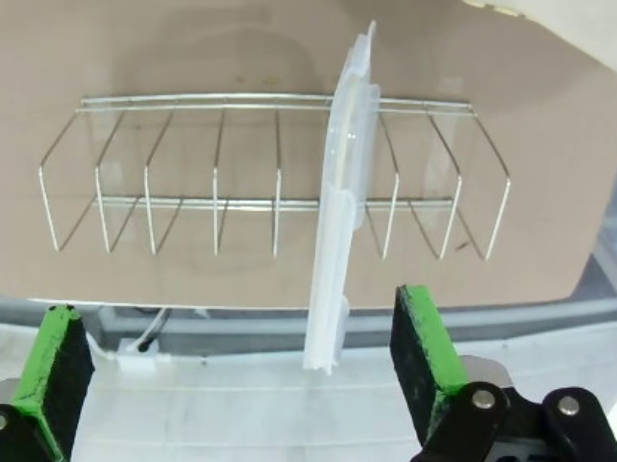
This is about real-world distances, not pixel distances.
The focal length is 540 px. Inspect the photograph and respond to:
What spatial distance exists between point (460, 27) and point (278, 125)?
154mm

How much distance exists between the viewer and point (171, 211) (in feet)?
1.427

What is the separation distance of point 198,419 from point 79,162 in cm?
132.2

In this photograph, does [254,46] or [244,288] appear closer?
[254,46]

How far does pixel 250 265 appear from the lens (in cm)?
46.4

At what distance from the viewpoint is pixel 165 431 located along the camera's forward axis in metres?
1.522

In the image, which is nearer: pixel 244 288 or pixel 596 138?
pixel 596 138

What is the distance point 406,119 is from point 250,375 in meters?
1.426

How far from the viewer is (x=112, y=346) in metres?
1.770

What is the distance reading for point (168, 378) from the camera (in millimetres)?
1684

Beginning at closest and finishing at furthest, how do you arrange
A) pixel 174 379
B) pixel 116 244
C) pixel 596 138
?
pixel 596 138
pixel 116 244
pixel 174 379

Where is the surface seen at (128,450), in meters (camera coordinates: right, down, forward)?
(-0.520, 0.664, 1.458)

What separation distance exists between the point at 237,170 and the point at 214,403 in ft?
4.425

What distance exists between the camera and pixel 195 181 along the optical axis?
42.2 cm

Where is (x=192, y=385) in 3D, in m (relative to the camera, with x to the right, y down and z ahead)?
(-0.363, 0.499, 1.656)

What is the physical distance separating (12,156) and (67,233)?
0.085 m

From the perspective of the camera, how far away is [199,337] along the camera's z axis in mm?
1770

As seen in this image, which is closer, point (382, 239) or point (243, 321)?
point (382, 239)

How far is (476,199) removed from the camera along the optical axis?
43.5 cm

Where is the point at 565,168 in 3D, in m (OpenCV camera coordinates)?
(0.219, -0.049, 0.422)

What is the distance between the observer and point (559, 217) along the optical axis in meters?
0.448

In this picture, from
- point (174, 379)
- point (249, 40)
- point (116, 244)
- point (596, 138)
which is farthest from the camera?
point (174, 379)

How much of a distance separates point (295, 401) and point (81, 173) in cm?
133.3
